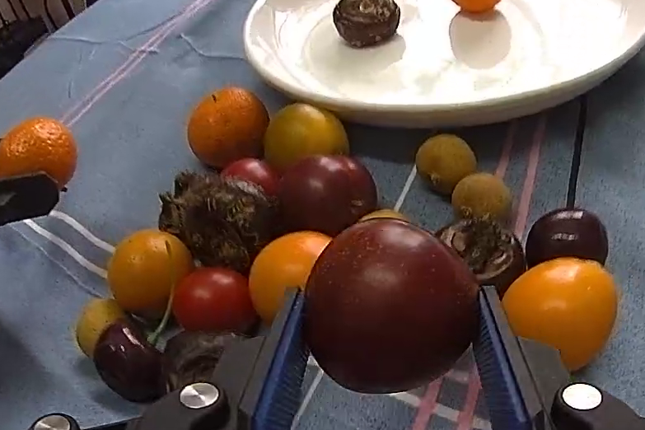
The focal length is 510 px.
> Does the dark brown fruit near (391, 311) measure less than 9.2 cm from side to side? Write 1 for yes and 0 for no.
1
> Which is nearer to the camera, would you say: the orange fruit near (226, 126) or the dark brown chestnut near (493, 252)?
The dark brown chestnut.
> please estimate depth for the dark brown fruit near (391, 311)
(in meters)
Roughly 0.102 m.
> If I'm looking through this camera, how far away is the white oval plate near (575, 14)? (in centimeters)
Roughly 29.9 cm.
